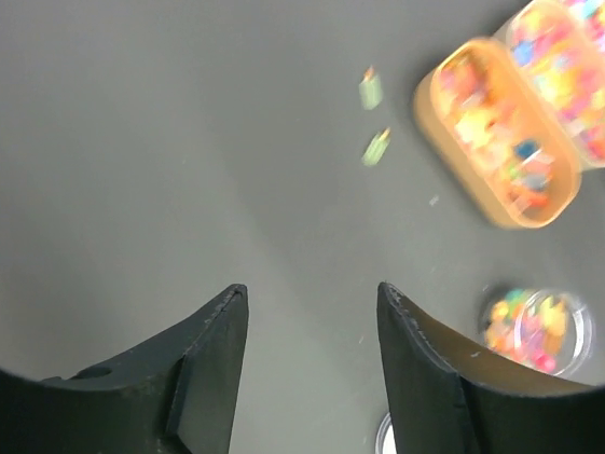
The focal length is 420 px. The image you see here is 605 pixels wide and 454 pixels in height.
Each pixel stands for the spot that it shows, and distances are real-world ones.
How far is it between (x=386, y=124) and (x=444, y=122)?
2.21 inches

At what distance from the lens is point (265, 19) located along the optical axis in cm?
38.8

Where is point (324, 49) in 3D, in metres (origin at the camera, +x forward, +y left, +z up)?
(0.403, -0.020, 0.168)

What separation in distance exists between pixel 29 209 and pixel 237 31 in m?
0.227

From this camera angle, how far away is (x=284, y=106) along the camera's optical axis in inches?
15.19

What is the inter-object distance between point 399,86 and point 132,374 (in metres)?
0.409

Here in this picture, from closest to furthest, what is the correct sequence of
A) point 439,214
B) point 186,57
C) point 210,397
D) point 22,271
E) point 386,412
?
1. point 210,397
2. point 22,271
3. point 186,57
4. point 386,412
5. point 439,214

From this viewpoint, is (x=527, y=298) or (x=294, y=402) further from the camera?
(x=527, y=298)

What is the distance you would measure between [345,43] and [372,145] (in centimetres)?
10.1

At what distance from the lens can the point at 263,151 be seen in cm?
37.7

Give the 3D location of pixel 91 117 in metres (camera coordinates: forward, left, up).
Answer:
(0.338, 0.168, 0.087)

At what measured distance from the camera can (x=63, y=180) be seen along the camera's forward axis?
32.8cm

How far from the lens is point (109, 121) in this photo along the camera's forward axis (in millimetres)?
342

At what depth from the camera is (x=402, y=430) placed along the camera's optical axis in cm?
10.5

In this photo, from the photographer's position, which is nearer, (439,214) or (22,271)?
(22,271)

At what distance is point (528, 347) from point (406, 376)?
0.354 meters

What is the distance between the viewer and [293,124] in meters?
0.387

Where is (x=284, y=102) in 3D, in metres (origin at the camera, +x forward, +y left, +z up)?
(0.386, 0.017, 0.112)

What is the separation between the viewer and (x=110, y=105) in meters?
0.343

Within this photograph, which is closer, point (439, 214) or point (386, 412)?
point (386, 412)

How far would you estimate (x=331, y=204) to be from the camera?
39.1cm

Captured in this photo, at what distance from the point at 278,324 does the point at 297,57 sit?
0.799ft

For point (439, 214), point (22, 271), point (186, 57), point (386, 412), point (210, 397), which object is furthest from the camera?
point (439, 214)
